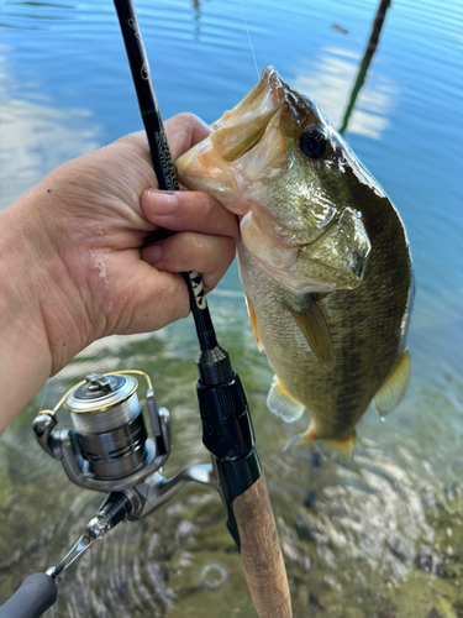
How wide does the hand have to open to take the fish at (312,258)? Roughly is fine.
It measures about 97 millimetres.
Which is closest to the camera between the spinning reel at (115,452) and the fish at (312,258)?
The fish, it seems.
